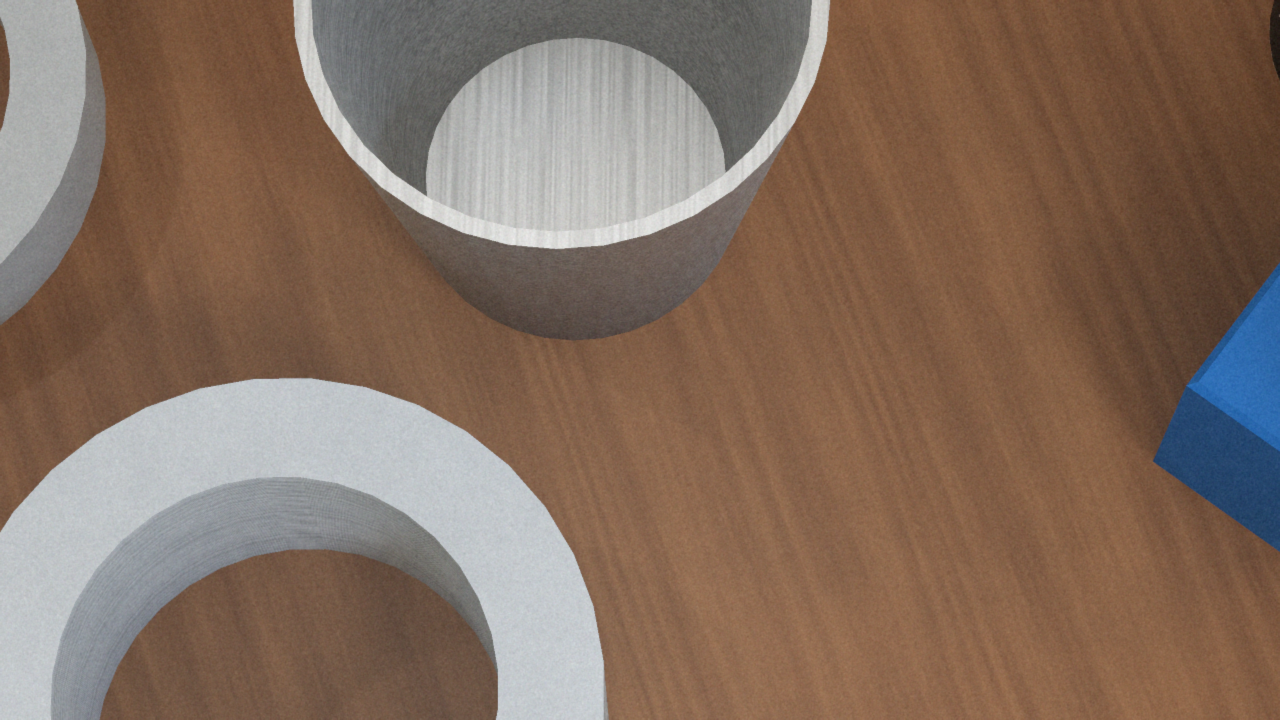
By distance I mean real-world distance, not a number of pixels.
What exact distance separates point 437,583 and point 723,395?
2.59 inches

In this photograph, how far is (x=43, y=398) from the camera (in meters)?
0.671

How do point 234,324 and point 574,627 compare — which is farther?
point 234,324

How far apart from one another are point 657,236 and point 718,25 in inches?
3.15

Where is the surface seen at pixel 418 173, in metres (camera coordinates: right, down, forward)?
(-0.042, -0.035, 0.673)

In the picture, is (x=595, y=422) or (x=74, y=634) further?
(x=595, y=422)

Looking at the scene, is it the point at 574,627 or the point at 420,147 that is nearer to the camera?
the point at 574,627

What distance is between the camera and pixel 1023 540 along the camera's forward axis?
2.166 ft

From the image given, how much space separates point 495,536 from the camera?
61.2 centimetres

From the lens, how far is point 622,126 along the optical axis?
682 mm

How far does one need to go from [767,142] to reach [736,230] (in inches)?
3.55

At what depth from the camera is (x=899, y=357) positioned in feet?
2.203

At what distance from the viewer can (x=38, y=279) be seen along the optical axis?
67.4 centimetres

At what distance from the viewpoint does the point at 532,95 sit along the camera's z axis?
0.684 m

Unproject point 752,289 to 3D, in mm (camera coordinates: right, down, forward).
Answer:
(21, -13, 676)

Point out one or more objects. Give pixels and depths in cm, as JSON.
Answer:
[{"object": "cup", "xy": [564, 139], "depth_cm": 68.1}]

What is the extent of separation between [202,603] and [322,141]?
94mm

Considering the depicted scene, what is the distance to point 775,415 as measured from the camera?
668 millimetres
